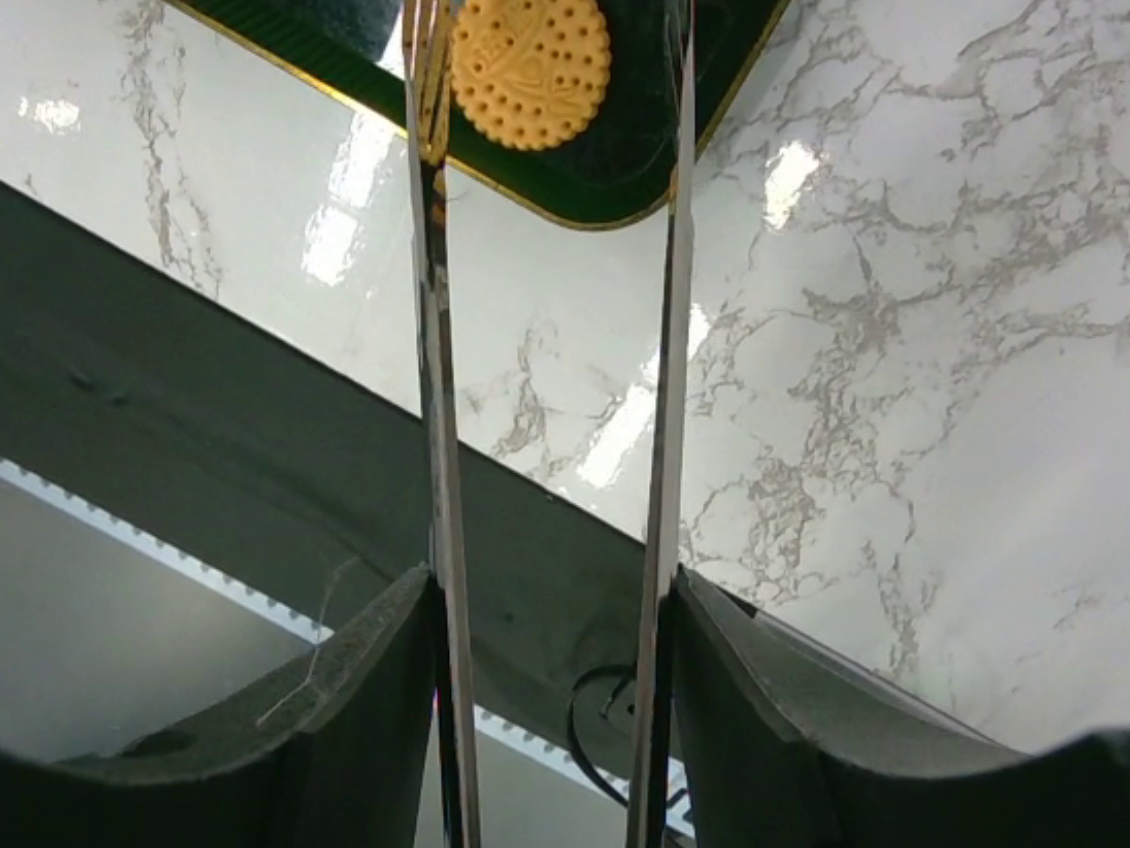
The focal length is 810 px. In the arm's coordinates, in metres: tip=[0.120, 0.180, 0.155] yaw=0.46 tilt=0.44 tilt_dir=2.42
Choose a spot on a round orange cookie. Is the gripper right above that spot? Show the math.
Round orange cookie: pixel (530, 58)
Going straight down, the gripper lands at: (627, 343)
Offset right in the picture: about -0.029 m
Offset up in the picture: about 0.088 m
Picture right, in the arm's axes = (cos(yaw), sin(yaw)) = (cos(0.46), sin(0.46)) = (0.896, 0.444)
Picture up, in the arm's axes = (-sin(yaw), cos(yaw)) = (-0.444, 0.896)
Move = offset right * picture right + offset up * picture up = -0.029 * (0.896, 0.444) + 0.088 * (-0.444, 0.896) = (-0.065, 0.066) m
New position = tip + move = (0.120, 0.180) + (-0.065, 0.066) = (0.055, 0.246) m
Length of the move = sqrt((-0.065)^2 + 0.066^2) = 0.093 m
Lined up (within 0.02 m)? 0.093 >= 0.02, so no
